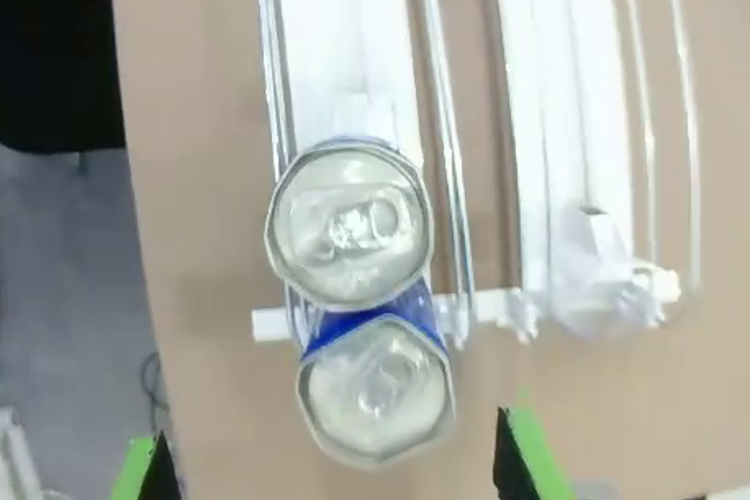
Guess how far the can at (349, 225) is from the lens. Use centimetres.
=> about 18 centimetres
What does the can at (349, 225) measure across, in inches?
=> about 2 inches
